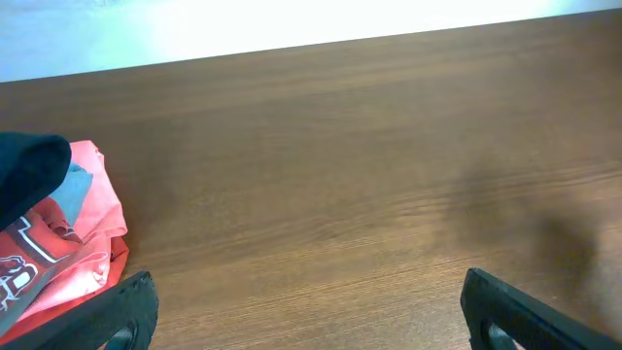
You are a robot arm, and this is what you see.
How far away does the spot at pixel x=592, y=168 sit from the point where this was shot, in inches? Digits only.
19.0

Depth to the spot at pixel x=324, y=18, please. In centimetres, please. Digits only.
62.4

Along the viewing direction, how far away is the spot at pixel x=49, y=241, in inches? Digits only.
11.2

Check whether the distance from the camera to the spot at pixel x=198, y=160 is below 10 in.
No

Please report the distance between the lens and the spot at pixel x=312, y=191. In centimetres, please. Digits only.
45.2

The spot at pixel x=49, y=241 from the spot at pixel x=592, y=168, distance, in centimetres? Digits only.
70.5

